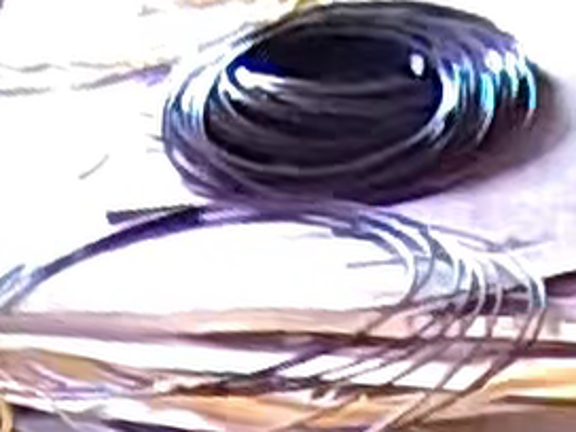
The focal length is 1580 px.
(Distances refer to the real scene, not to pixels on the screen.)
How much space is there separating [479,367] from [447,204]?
1.491ft

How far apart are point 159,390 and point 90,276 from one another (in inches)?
14.69

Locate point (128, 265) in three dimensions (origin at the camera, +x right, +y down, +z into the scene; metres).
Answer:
(-0.205, 0.064, 2.051)

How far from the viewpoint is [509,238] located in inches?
79.69

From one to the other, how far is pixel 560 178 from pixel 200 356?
2.131ft

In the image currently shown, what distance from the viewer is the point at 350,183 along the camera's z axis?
2.18 meters

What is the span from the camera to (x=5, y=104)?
271.6 centimetres

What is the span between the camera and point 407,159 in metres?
2.29

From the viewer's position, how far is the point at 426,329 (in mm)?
1784

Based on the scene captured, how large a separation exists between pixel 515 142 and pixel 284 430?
2.611ft

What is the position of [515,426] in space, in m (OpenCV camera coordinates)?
(0.235, 0.218, 1.625)

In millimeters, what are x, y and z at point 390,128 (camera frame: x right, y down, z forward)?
(150, -128, 2309)

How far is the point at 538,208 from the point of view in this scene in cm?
209.4

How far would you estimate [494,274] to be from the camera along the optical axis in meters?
1.96

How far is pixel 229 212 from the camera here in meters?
2.23

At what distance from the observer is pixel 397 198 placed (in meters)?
2.17

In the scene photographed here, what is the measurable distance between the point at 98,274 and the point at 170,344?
10.58 inches

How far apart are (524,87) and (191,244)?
615 millimetres
